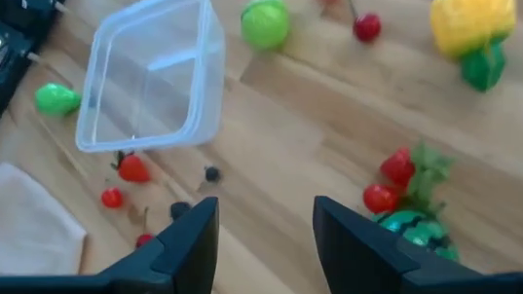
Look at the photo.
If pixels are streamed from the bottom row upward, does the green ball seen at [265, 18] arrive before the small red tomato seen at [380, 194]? No
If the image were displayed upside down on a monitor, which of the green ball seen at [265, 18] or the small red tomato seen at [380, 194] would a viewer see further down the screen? The green ball
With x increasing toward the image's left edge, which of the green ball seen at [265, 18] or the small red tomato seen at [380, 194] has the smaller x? The small red tomato
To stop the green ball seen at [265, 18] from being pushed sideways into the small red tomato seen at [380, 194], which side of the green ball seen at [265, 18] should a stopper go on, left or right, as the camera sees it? Right
